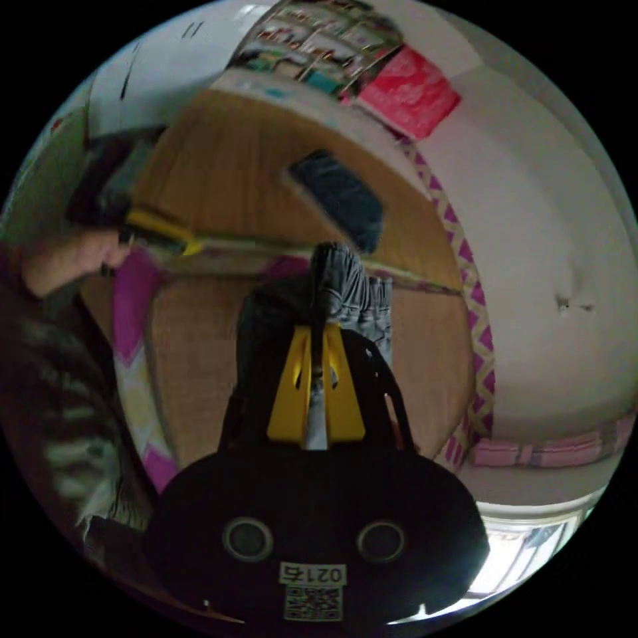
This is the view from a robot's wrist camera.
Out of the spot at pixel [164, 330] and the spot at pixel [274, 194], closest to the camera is the spot at pixel [164, 330].
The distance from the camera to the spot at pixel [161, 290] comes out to 281 mm.
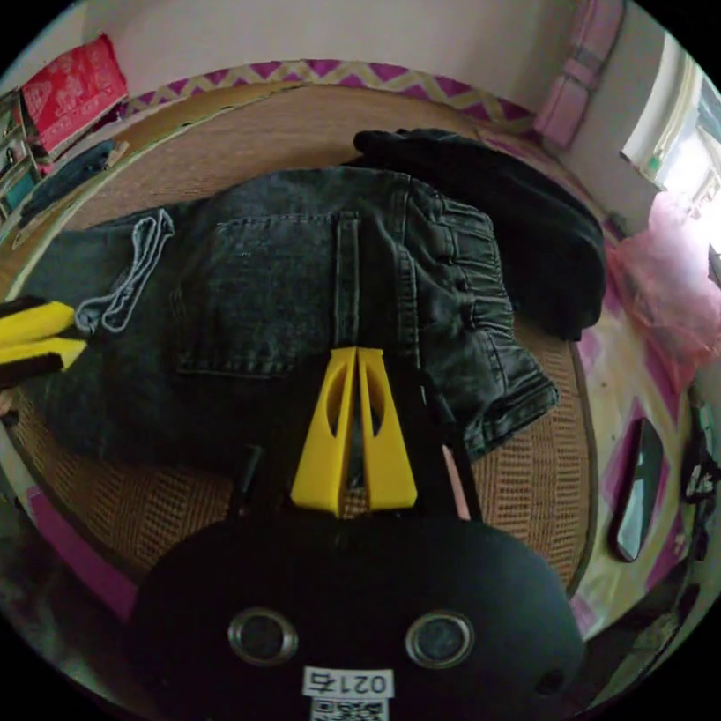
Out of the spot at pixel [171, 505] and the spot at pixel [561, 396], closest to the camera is the spot at pixel [171, 505].
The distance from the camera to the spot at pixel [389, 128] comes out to 433 mm.
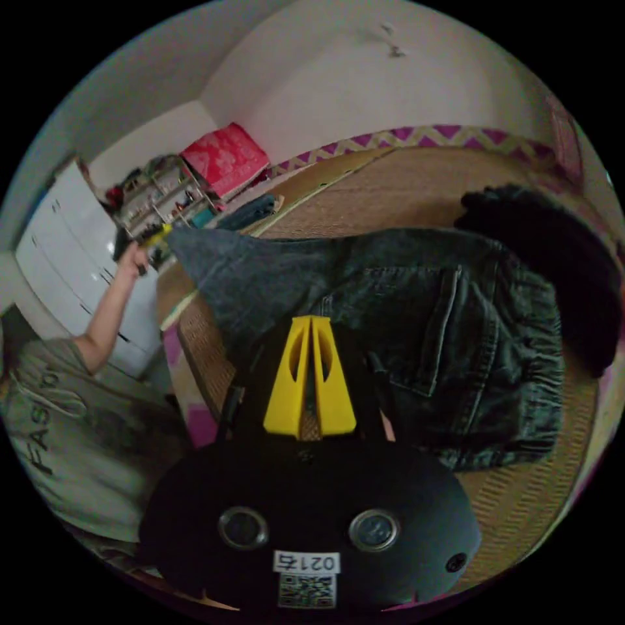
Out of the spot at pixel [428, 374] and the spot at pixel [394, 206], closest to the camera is the spot at pixel [428, 374].
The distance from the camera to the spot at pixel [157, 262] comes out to 1780 mm.
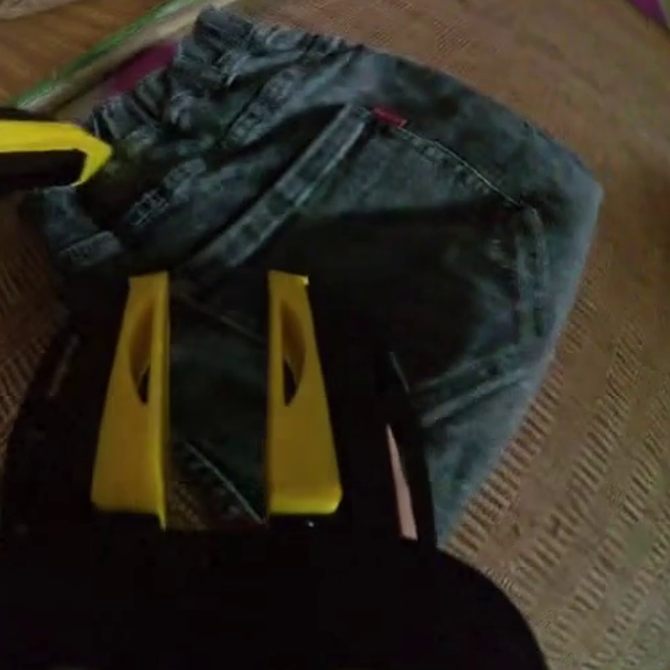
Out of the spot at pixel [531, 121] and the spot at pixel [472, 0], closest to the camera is the spot at pixel [531, 121].
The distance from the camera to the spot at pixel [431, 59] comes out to 336 mm.
